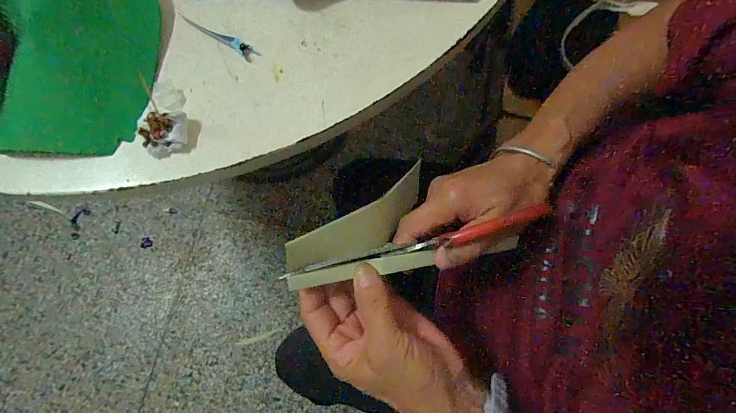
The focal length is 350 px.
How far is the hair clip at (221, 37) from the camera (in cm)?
33.8
